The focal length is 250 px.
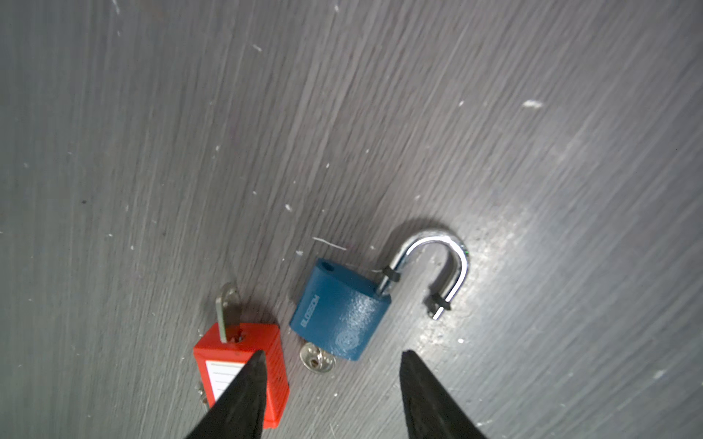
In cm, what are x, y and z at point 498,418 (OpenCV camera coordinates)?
(8.3, 9.4, 12.5)

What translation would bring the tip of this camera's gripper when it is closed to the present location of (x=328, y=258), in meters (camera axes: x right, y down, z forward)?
(-0.003, -0.034, 0.025)

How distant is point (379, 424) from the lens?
140mm

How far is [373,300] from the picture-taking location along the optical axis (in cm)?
10.5

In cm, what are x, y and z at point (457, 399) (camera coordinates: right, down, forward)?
(6.3, 8.6, 12.7)

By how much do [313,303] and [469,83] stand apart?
0.104 metres

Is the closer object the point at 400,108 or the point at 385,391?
the point at 400,108

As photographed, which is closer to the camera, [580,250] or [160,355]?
[580,250]

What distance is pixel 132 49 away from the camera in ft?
0.362

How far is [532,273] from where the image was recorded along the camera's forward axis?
104mm

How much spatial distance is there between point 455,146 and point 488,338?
8.5cm

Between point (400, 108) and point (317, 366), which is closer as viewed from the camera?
point (400, 108)

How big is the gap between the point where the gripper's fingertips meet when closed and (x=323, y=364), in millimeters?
39

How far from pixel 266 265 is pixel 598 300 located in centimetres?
14.8

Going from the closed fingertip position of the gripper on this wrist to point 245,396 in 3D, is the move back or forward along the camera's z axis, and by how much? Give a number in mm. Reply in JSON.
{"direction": "back", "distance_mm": 24}

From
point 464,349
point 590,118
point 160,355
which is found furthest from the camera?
point 160,355

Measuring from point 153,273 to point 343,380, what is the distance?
0.121 meters

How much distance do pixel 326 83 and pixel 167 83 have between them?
0.241 feet

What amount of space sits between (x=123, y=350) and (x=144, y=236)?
85 millimetres

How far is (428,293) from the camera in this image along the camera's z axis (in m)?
0.115

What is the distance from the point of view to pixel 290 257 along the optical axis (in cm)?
12.3

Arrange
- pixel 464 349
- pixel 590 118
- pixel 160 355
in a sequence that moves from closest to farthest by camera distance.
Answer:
pixel 590 118 → pixel 464 349 → pixel 160 355

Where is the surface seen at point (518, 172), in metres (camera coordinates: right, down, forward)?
(0.071, -0.018, 0.096)

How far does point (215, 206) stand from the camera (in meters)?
0.123

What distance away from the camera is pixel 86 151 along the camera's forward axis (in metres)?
0.128

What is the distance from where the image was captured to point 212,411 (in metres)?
0.066

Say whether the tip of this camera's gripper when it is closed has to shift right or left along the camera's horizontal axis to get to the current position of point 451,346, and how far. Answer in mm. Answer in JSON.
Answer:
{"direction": "right", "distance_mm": 57}
